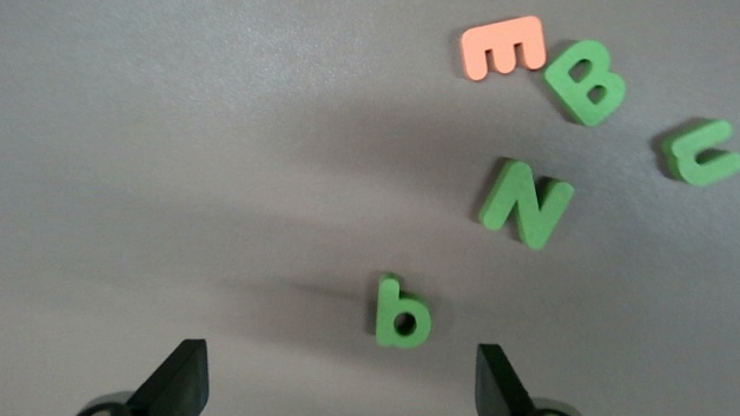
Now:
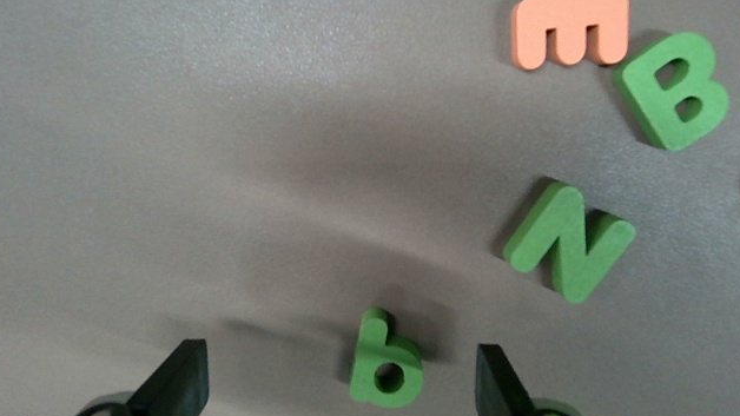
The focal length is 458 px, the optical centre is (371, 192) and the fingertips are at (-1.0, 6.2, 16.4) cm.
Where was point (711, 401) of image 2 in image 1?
[656, 313]
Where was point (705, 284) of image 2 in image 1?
[635, 223]
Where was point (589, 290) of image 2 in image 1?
[546, 237]
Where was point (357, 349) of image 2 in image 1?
[378, 304]
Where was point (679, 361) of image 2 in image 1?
[625, 285]
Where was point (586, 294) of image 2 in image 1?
[544, 240]
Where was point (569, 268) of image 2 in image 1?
[528, 222]
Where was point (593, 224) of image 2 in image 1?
[542, 188]
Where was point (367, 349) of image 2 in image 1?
[386, 303]
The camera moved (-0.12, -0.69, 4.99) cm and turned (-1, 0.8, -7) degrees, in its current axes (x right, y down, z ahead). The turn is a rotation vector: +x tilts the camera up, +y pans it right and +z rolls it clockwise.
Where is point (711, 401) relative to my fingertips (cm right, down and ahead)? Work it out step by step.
In image 1: (656, 313)
Lens distortion: small
With the camera's turn undone = (656, 313) rotated by (1, -0.8, 7) degrees = (630, 336)
Shift in x = 630 - 711 = -81 px
Pixels from centre = 630 - 371 = 259 px
Depth = (focal length × move right - pixels from centre × move ahead) / shift = (458 × (-0.12) - 259 × 4.99) / (-81) = (-54.96 - 1292.41) / (-81) = -1347.37 / (-81) = 16.6 cm
Right of the camera ≈ 12.5 cm
Down from the camera ≈ 7.6 cm
From the fingertips = (right, down, depth) - fingertips = (12.5, 7.6, 16.6) - (-1.0, 6.2, 16.4) = (13.5, 1.4, 0.2) cm
Would closing now pinch that exact spot? no
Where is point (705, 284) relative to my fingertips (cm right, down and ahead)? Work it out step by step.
In image 1: (635, 223)
Lens distortion: small
With the camera's turn undone = (635, 223) rotated by (1, -0.8, 7) degrees = (621, 246)
Shift in x = 621 - 705 = -84 px
Pixels from centre = 621 - 371 = 250 px
Depth = (focal length × move right - pixels from centre × move ahead) / shift = (458 × (-0.12) - 250 × 4.99) / (-84) = (-54.96 - 1247.5) / (-84) = -1302.46 / (-84) = 15.5 cm
Right of the camera = (x - centre x) × depth / focal length = (705 - 371) × 15.5 / 458 = 11.3 cm
Down from the camera = (y - centre y) × depth / focal length = (284 - 192) × 15.5 / 458 = 3.1 cm
From the fingertips = (right, down, depth) - fingertips = (11.3, 3.1, 15.5) - (-1.0, 6.2, 16.4) = (12.3, -3.1, -0.9) cm
Would closing now pinch that exact spot? no
